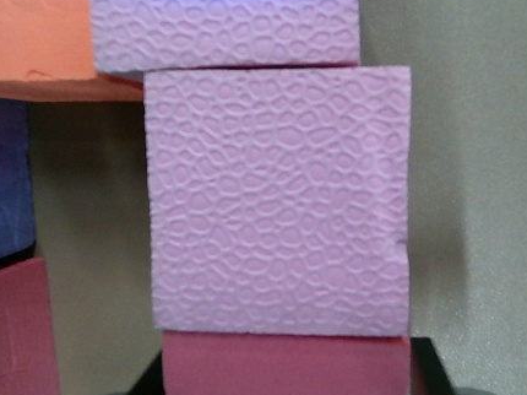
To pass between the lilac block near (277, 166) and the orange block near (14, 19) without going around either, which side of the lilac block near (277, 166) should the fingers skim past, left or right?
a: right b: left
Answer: b: left
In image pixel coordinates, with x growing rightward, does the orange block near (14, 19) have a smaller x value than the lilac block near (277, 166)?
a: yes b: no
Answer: a: yes
